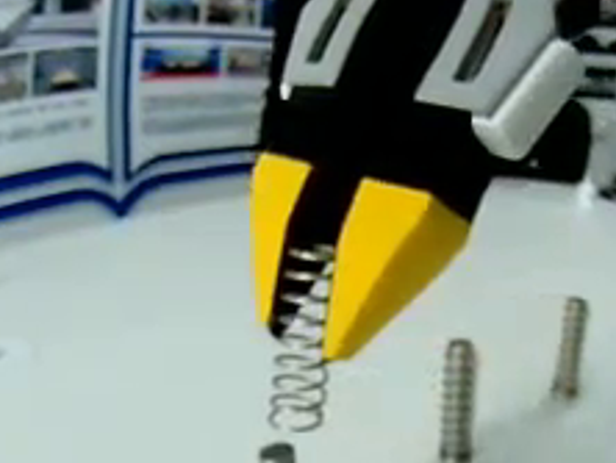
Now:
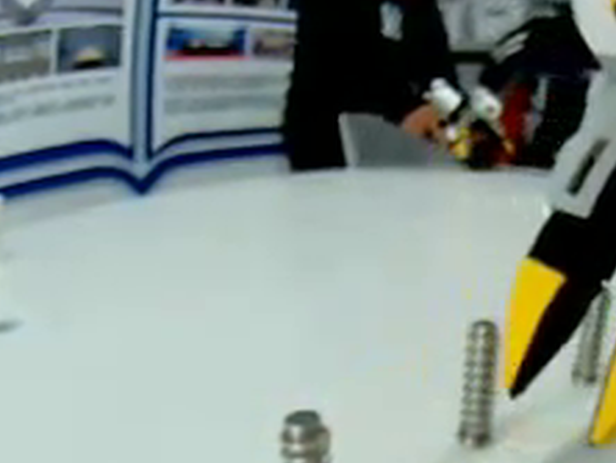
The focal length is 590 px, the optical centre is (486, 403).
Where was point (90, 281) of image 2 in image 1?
[70, 308]
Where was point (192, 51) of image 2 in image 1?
[168, 71]
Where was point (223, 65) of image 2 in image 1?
[198, 84]
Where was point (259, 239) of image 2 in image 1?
[237, 260]
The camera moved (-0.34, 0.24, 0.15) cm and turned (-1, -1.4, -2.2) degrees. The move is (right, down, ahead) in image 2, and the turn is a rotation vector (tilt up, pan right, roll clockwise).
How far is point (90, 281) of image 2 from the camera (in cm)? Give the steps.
Same point in image 1: (70, 308)
Lens distortion: too large to triangulate
Estimated depth ≈ 45.8 cm
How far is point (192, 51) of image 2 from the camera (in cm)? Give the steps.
Same point in image 1: (168, 71)
Lens distortion: too large to triangulate
Estimated depth ≈ 177.0 cm
